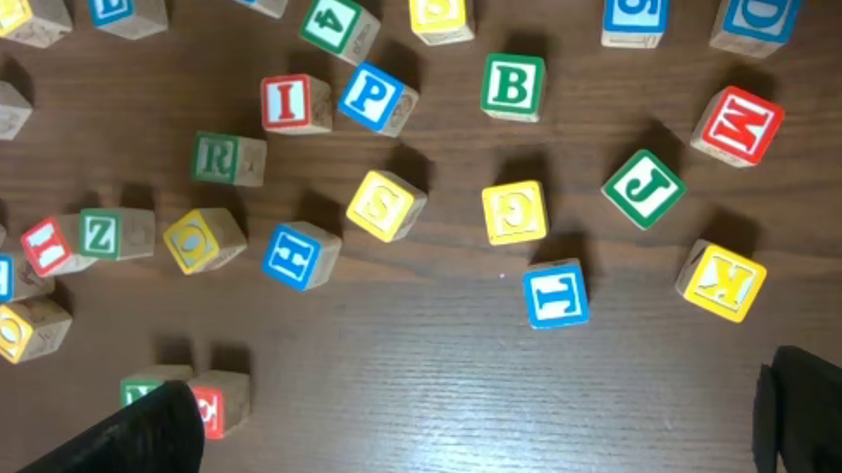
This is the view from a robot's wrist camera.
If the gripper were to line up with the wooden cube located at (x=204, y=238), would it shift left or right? left
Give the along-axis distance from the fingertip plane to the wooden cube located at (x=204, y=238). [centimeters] 21.9
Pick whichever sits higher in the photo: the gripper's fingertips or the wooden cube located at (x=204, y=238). the wooden cube located at (x=204, y=238)
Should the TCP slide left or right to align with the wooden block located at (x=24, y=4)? left
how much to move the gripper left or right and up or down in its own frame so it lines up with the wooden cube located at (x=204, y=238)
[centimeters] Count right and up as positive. -15.6, -8.3
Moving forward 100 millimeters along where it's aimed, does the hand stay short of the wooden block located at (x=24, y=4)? yes
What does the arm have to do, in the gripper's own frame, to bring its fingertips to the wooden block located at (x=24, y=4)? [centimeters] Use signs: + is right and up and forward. -28.2, 4.3, 29.9
